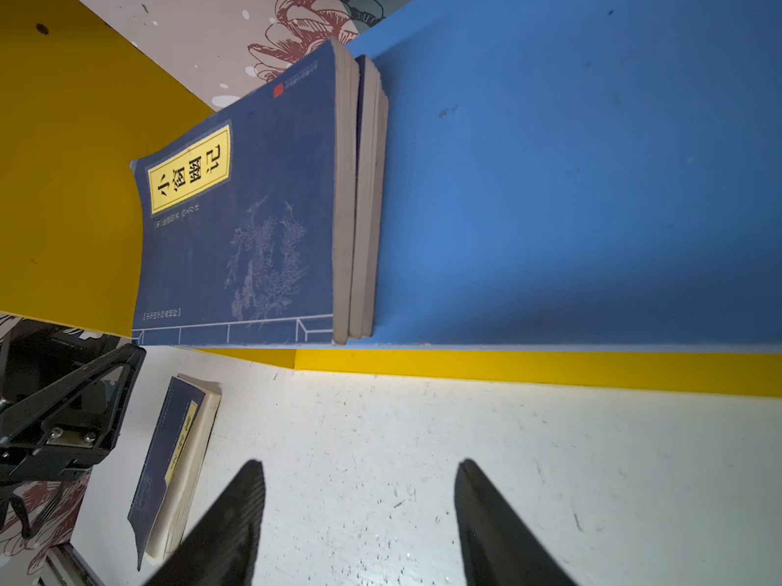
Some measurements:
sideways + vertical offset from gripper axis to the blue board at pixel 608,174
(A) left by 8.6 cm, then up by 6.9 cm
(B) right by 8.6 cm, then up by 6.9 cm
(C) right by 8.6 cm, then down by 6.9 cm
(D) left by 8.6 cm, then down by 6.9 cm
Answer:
(B)
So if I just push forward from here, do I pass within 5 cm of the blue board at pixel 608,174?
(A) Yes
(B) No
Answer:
(B)
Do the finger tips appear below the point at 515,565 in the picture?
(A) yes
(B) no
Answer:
(B)
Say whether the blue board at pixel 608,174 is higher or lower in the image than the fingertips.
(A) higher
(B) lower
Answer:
(A)
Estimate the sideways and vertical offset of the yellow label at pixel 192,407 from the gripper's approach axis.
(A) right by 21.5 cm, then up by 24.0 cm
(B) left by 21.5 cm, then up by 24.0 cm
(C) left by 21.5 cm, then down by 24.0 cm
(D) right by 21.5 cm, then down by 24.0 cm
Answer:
(C)
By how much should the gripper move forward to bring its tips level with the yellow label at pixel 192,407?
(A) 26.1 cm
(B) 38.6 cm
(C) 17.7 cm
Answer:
(A)
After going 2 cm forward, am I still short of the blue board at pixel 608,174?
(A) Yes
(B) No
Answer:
(A)
